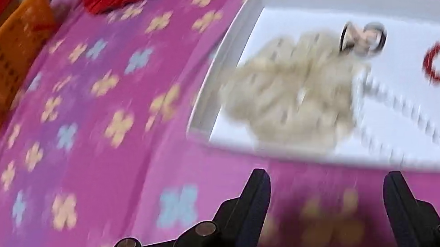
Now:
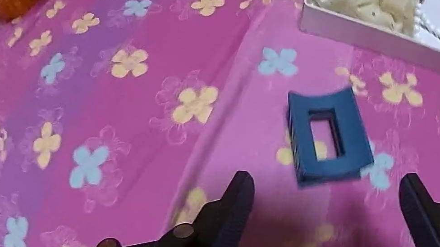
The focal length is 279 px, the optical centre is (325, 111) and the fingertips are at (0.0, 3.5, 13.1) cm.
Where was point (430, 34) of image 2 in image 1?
[388, 109]
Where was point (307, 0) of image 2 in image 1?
[193, 121]
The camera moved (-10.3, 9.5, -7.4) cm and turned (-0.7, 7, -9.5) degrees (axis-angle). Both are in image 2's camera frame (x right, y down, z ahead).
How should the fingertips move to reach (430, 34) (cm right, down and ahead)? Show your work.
In image 1: (388, 109)
Lens distortion: too large to triangulate
Depth by eye ≈ 31.8 cm
Right of the camera ≈ 13.1 cm
Down from the camera ≈ -9.6 cm
From the fingertips = (right, down, depth) - fingertips = (13.1, -9.6, 31.8) - (0.0, 3.5, 13.1) = (13.1, -13.1, 18.7) cm
If I closed now, would that point be between the fingertips? no
